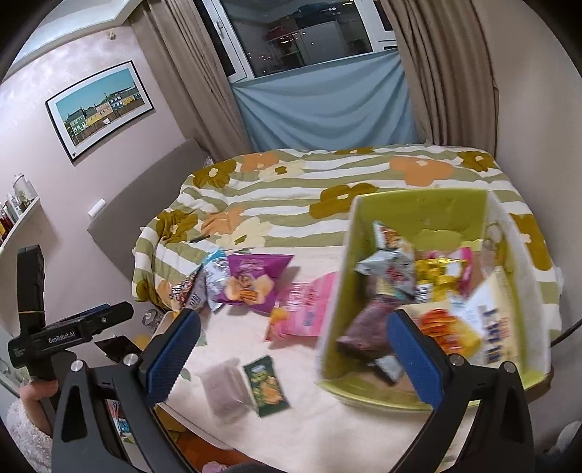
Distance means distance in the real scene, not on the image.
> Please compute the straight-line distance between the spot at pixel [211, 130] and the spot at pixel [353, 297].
1.622 m
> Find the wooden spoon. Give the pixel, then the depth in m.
no wooden spoon in this image
